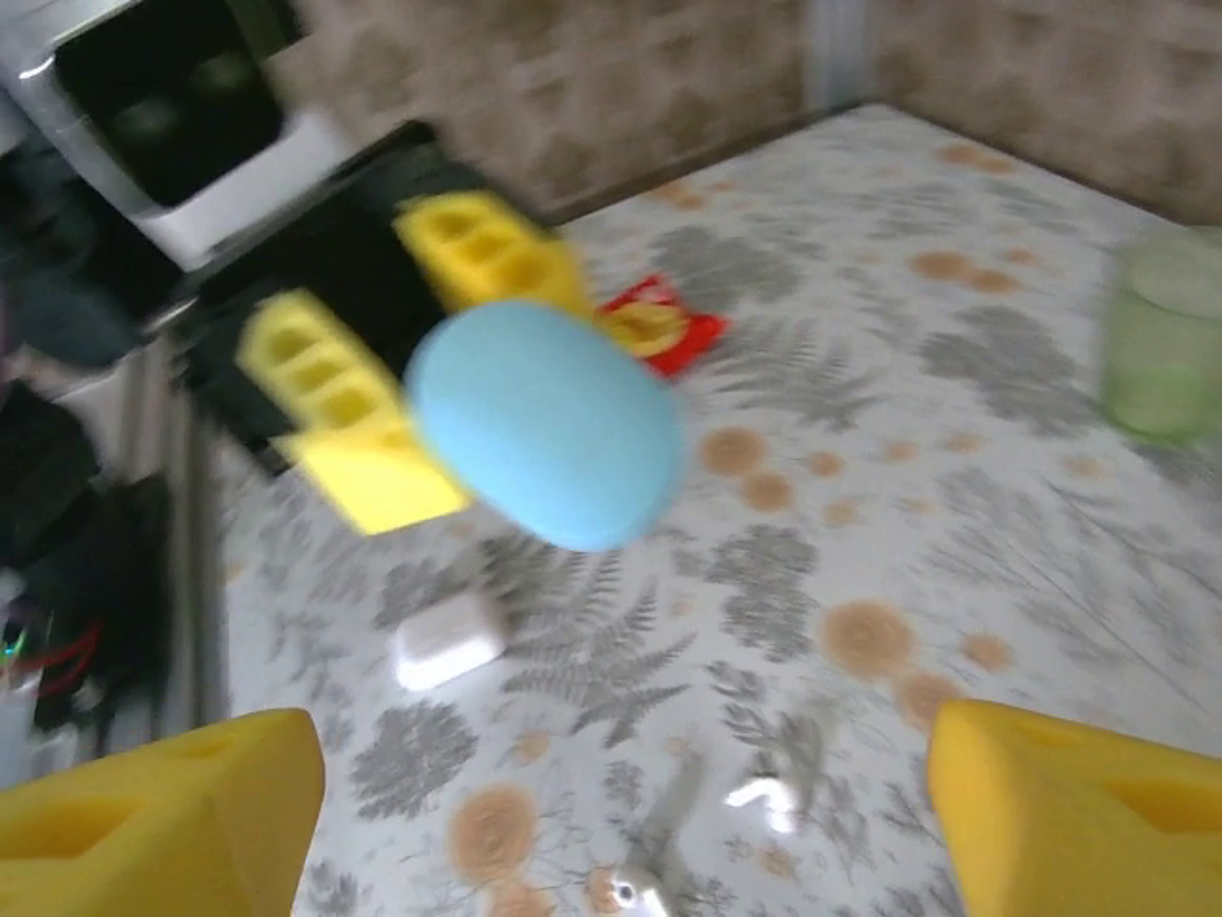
Q1. Measure the width of the charging case from the image. I need it in centimetres. Answer in JSON.
A1. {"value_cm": 3.8}

Q2. Need the farther of the charging case and the disc from the camera. Answer in JSON.
A2. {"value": "charging case"}

Q3. Straight-line distance, the earbuds at (776, 799) to the disc at (547, 421) (centimetres)? Answer in JSON.
A3. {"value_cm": 23.3}

Q4. What's the physical length of the charging case (centimetres)? Answer in JSON.
A4. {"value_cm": 5.9}

